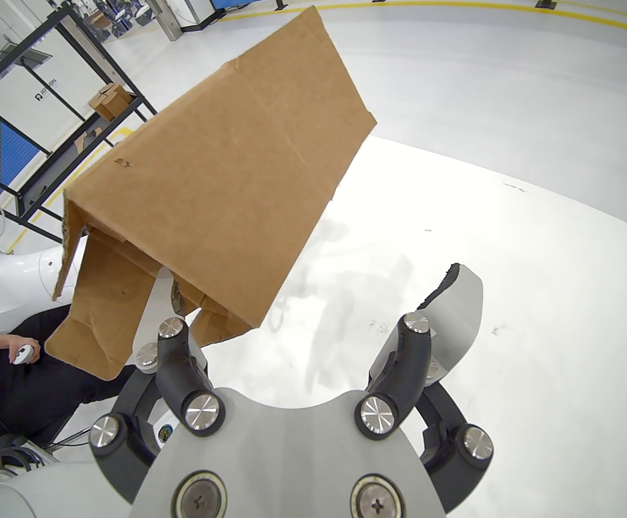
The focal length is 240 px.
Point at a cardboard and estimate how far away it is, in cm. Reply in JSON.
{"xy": [275, 166], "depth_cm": 11.0}
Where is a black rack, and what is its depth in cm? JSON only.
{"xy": [61, 161], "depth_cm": 112.2}
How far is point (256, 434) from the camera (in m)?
0.055
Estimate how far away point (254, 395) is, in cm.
33.8
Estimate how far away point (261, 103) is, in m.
0.104
